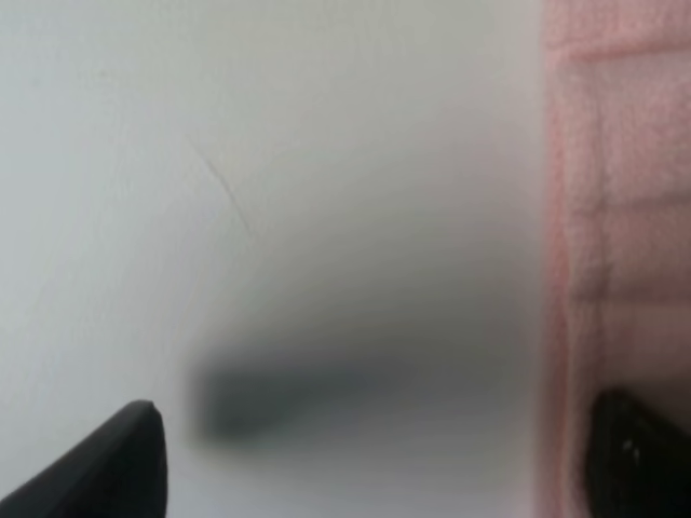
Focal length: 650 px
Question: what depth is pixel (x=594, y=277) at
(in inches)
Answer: 4.4 inches

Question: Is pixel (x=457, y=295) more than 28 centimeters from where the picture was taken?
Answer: no

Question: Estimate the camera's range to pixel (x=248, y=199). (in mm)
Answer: 113 millimeters

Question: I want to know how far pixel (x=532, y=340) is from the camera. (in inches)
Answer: 4.7 inches

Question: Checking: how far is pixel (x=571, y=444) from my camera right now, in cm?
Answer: 12.0 centimeters

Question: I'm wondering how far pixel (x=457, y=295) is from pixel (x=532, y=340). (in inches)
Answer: 0.6 inches

